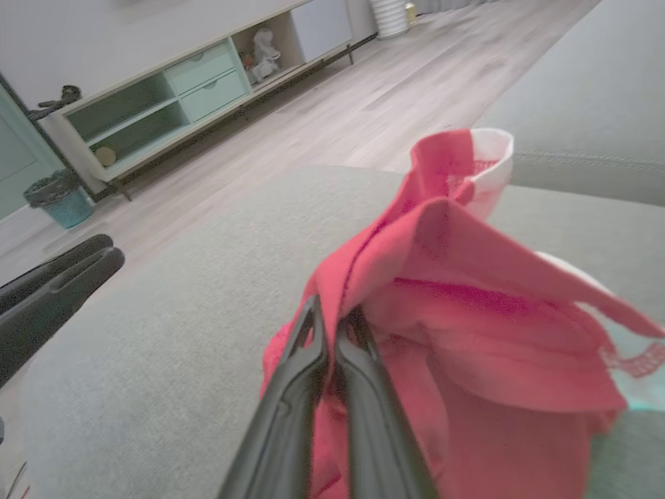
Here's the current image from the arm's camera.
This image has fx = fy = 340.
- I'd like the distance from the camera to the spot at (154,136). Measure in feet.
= 6.6
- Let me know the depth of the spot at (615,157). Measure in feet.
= 1.3
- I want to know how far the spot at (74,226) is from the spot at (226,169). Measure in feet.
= 3.0
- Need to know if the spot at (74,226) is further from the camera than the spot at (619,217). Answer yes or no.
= yes
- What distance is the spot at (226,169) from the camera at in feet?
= 5.8
